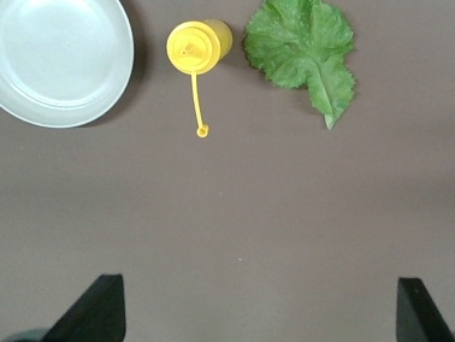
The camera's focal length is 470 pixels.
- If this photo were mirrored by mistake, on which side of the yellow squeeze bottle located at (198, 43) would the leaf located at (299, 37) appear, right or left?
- left
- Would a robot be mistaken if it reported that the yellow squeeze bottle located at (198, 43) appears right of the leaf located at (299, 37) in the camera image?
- yes
